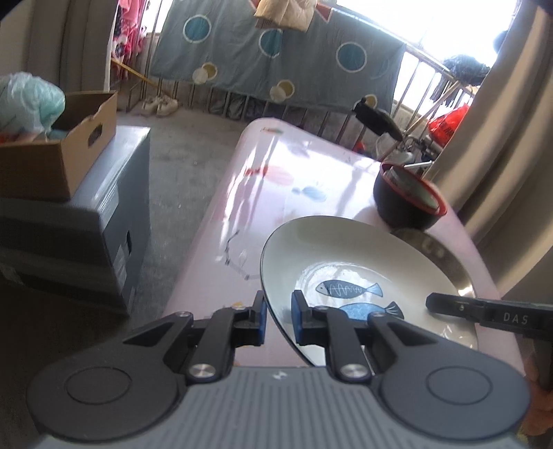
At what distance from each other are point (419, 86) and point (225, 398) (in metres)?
2.124

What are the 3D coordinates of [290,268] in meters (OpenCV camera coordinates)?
(0.008, 0.022, 0.176)

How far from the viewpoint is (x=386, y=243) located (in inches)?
8.33

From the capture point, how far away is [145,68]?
1.579 metres

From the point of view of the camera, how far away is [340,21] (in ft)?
4.011

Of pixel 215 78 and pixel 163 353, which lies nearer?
pixel 163 353

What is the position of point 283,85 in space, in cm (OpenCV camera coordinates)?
(3.1, -104.0, 155.7)

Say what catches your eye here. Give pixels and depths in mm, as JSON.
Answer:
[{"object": "pink table", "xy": [263, 193], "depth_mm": 385}, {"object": "grey box", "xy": [86, 221], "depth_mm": 365}, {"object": "plate", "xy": [346, 256], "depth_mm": 203}]

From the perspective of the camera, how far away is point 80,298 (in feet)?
1.728

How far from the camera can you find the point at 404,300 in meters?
0.188

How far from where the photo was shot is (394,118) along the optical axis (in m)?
1.683

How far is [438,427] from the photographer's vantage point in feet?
0.113

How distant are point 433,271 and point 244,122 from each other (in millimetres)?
1868

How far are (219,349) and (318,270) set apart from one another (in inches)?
5.02

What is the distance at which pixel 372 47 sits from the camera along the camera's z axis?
4.259ft

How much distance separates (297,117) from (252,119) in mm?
335

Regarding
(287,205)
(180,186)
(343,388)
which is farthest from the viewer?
(180,186)

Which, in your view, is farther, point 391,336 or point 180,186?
point 180,186
